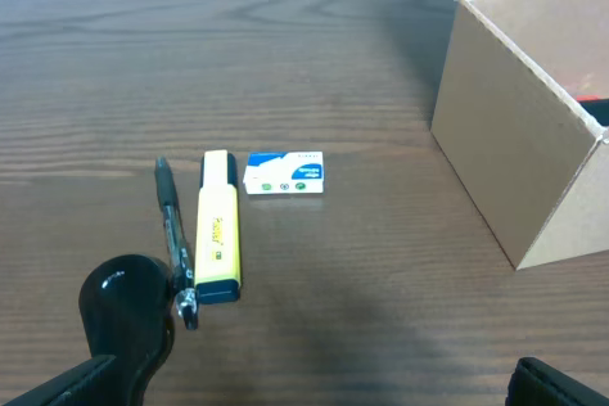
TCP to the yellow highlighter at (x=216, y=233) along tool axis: 15.3 centimeters
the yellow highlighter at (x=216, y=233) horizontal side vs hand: Left
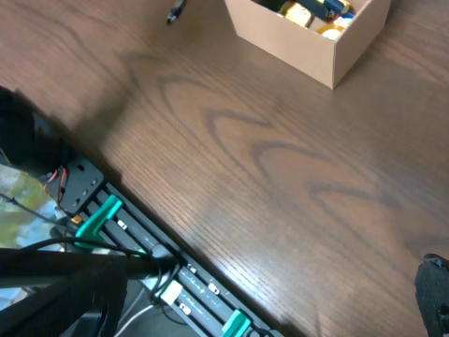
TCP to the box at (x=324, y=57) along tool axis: 34.2 centimeters
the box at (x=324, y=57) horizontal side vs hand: Right
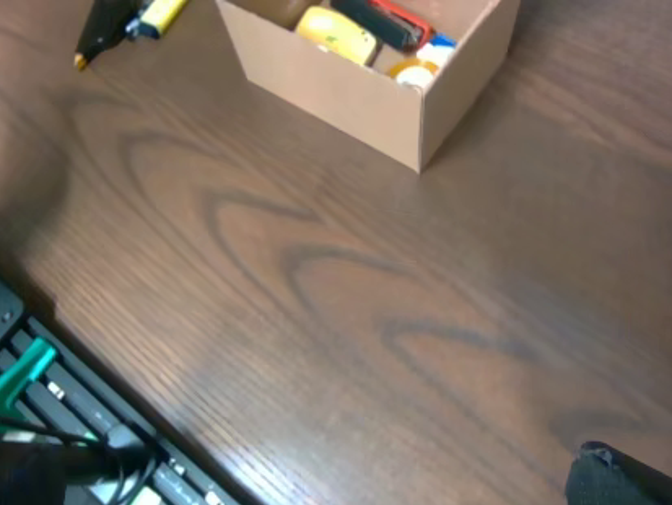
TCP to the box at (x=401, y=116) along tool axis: 34.1 centimeters
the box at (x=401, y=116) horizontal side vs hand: Right
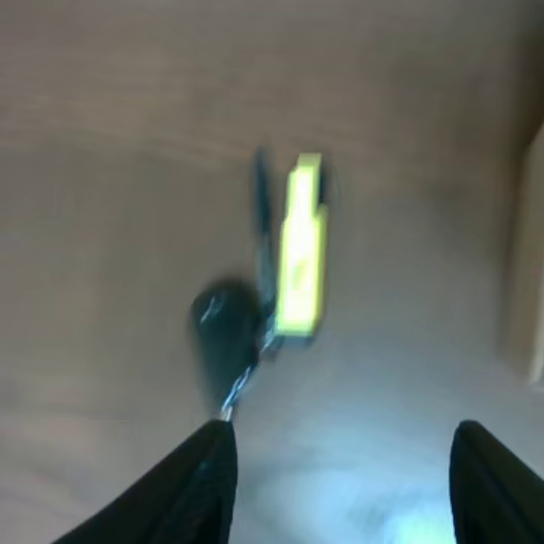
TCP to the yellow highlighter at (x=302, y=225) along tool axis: 22.9 centimeters
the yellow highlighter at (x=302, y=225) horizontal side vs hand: Left
